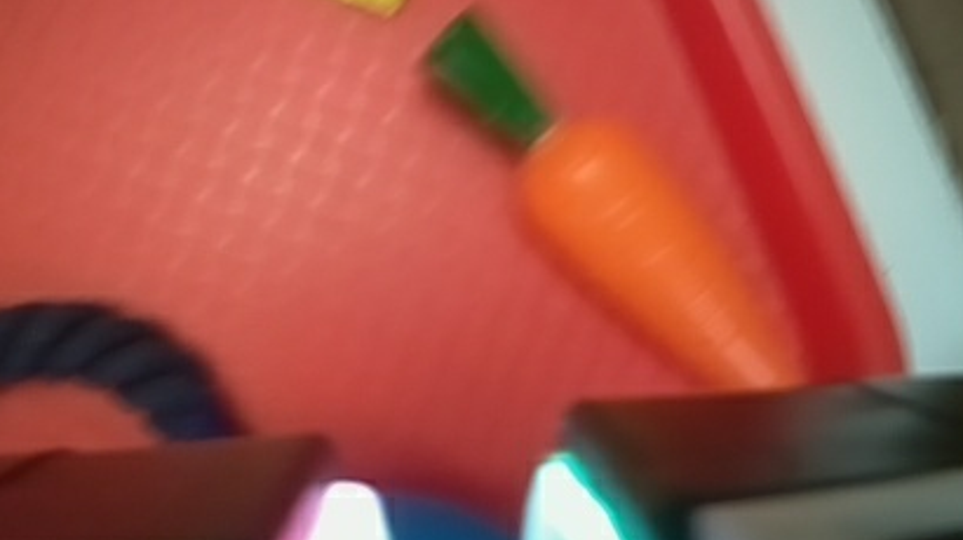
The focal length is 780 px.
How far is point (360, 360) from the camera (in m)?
0.19
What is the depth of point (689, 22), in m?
0.19
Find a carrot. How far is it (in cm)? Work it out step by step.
Position in the image: (604, 205)
Edges: (563, 265), (661, 167)
Span in pixels = √((661 - 563)² + (265 - 167)²) = 139 px
Actual span ≈ 3.2 cm
Depth = focal length · actual span / span in pixels = 780 · 3.2 / 139 = 18.0 cm
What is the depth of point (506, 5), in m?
0.19
